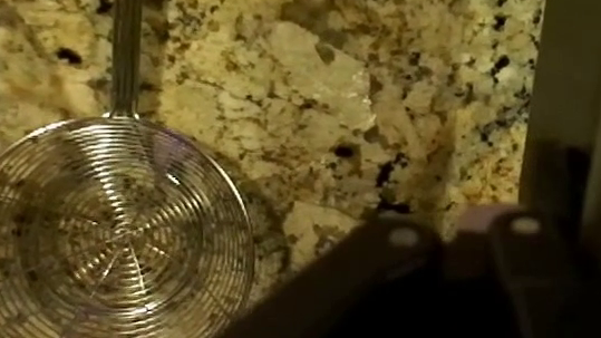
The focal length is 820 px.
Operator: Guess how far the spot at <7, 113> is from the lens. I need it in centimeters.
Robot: 42.6 cm or so.
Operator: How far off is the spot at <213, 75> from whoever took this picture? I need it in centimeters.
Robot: It's 41.7 cm away.
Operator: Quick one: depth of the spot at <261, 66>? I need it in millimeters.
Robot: The depth is 415 mm.
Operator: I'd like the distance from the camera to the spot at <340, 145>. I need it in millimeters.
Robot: About 438 mm.
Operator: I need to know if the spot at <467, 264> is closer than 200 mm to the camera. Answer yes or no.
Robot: yes
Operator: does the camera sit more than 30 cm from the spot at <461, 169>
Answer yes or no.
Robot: yes
